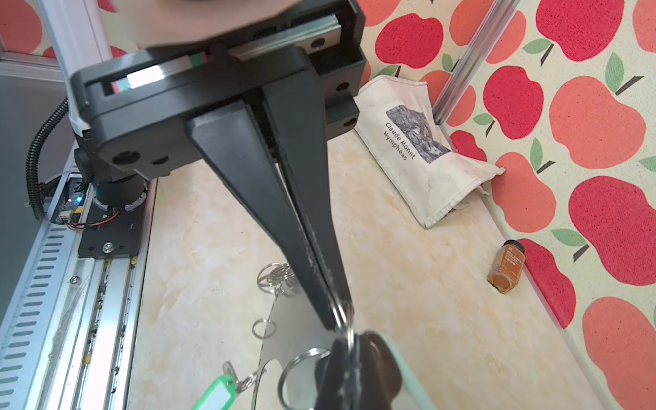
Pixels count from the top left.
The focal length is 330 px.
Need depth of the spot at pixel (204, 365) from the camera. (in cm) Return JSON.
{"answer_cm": 45.2}
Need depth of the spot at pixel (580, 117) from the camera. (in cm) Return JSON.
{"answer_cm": 61.1}
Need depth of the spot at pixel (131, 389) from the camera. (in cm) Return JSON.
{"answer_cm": 41.9}
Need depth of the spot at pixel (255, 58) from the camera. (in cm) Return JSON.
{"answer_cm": 10.8}
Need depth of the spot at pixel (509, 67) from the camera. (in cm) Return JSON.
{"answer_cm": 75.5}
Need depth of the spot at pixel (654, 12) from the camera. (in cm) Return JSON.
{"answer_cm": 49.1}
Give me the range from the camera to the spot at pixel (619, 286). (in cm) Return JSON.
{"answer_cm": 57.4}
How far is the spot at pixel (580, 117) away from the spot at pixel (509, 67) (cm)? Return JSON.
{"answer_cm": 21.6}
